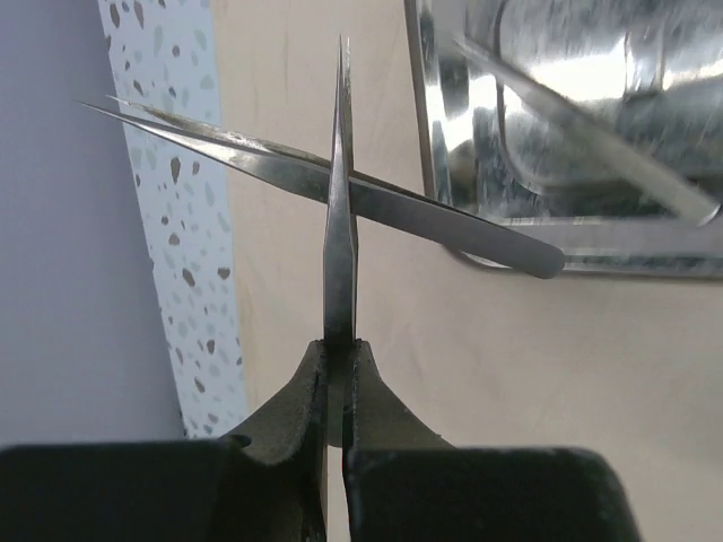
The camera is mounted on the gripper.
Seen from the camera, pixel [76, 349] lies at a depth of 473mm.
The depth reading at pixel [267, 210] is 322mm.
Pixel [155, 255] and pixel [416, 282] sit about 316mm from each other.
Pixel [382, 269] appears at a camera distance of 270mm.
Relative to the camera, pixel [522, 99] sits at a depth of 192mm.
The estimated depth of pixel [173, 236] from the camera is 418mm.
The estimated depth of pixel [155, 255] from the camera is 452mm.
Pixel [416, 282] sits 257mm from the camera.
